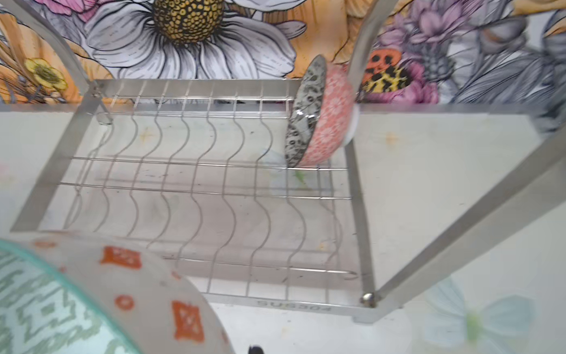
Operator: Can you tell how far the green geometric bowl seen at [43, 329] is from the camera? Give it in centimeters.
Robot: 8.7 centimeters
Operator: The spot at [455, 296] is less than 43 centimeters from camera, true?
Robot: yes
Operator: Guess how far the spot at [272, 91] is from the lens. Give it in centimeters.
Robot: 41.5 centimeters
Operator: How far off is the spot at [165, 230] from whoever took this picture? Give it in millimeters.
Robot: 325 millimeters
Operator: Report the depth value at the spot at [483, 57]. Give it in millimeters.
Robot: 465 millimeters
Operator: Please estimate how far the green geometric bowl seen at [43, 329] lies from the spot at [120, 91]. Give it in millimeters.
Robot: 404 millimeters
